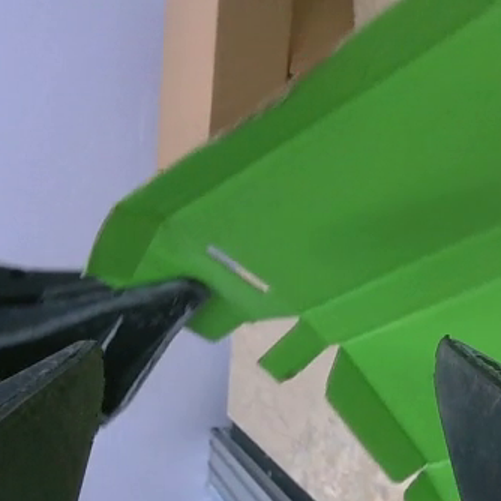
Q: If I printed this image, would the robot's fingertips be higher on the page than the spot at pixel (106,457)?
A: Yep.
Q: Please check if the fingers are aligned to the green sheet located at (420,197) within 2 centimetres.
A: Nope.
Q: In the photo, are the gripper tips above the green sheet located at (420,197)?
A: Nope.
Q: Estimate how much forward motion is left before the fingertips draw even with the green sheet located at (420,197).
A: About 64 millimetres.
